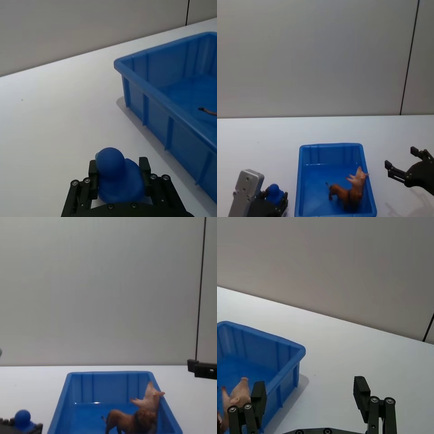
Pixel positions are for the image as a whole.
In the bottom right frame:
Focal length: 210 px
viewer distance to the spot at column 264, row 392: 15.6 centimeters
closer to camera (the spot at column 271, row 268 vs the spot at column 390, row 338): the spot at column 390, row 338
depth at the spot at column 301, row 240: 50.1 centimeters
